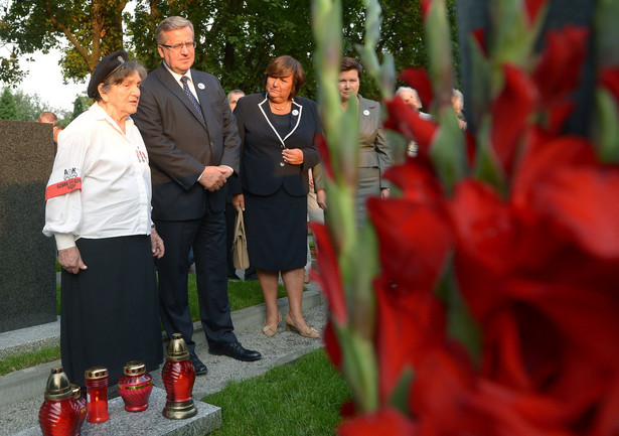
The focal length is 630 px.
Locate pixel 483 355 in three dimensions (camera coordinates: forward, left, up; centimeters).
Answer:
(41, -11, -9)

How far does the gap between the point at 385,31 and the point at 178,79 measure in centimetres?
1715

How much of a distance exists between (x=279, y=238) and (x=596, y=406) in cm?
569

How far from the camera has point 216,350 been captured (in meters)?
5.71

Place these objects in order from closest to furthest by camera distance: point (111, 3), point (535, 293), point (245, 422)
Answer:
1. point (535, 293)
2. point (245, 422)
3. point (111, 3)

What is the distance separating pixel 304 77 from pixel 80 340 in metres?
3.06

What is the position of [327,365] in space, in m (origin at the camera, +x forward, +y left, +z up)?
(5.17, -0.15, -1.21)

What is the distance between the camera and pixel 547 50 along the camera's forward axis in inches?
15.9

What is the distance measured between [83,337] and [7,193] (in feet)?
8.37

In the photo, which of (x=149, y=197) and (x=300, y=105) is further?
(x=300, y=105)

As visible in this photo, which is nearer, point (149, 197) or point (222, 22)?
point (149, 197)

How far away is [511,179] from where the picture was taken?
399mm

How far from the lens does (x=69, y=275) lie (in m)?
4.00

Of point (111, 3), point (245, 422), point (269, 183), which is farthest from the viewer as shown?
point (111, 3)

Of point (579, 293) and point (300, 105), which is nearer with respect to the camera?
point (579, 293)

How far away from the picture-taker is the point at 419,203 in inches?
15.3

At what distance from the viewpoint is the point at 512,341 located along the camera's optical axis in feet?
1.29

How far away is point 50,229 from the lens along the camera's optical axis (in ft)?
12.4

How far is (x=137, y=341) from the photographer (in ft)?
14.1

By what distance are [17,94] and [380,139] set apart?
76090 mm

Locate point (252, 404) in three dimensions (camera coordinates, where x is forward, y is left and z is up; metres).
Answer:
(4.37, 0.40, -1.29)

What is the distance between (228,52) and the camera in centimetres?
1953

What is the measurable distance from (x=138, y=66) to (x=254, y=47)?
1540 cm
